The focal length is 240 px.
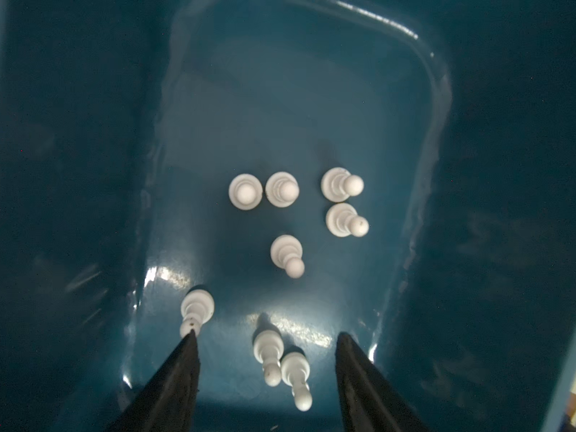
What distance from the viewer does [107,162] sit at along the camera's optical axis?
0.08 meters

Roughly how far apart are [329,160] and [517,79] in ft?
0.25

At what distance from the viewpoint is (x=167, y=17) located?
0.10 meters

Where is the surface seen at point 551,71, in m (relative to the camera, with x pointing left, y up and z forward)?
(-0.091, 0.047, 0.091)

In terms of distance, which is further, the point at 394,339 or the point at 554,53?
the point at 394,339

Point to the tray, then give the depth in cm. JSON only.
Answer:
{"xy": [486, 187], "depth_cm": 10.8}

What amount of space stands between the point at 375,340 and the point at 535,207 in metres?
0.09

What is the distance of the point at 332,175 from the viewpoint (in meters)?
0.12

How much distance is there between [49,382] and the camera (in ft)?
0.25

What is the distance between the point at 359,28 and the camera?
0.381ft

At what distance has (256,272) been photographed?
124 mm

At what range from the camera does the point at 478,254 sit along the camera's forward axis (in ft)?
0.35

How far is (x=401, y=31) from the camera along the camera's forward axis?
0.389 feet

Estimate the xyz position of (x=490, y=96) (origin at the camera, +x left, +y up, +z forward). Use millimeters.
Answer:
(-86, 48, 110)

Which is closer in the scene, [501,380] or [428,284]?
[501,380]

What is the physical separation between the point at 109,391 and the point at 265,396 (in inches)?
3.05

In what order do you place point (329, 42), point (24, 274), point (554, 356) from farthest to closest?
point (329, 42), point (554, 356), point (24, 274)

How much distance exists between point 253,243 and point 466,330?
0.10m
